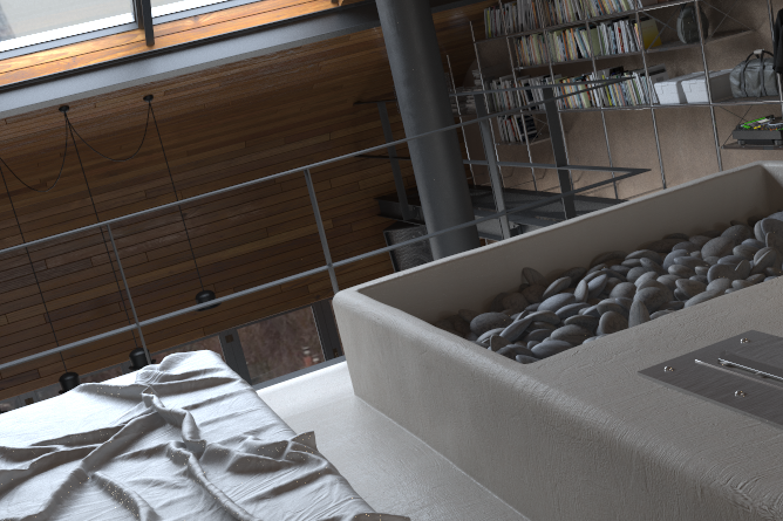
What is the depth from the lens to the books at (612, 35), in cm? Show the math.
Edge pixels: (613, 21), (612, 55)
Physical size parallel to the image plane ≈ 21.8 cm
Apparent size = √((613 - 612)² + (55 - 21)²) = 34 px
Focal length ≈ 1040 px
Distance = focal length · physical size / apparent size = 1040 · 21.8 / 34 = 666.8 cm
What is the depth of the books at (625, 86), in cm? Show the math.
Edge pixels: (625, 74), (632, 107)
Physical size parallel to the image plane ≈ 21.8 cm
Apparent size = √((632 - 625)² + (107 - 74)²) = 34 px
Distance = focal length · physical size / apparent size = 1040 · 21.8 / 34 = 666.8 cm
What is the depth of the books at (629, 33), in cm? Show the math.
Edge pixels: (625, 19), (631, 52)
Physical size parallel to the image plane ≈ 21.4 cm
Apparent size = √((631 - 625)² + (52 - 19)²) = 34 px
Distance = focal length · physical size / apparent size = 1040 · 21.4 / 34 = 654.6 cm
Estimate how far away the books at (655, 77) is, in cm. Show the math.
Edge pixels: (657, 64), (651, 103)
Physical size parallel to the image plane ≈ 24.4 cm
Apparent size = √((657 - 651)² + (103 - 64)²) = 39 px
Distance = focal length · physical size / apparent size = 1040 · 24.4 / 39 = 650.7 cm
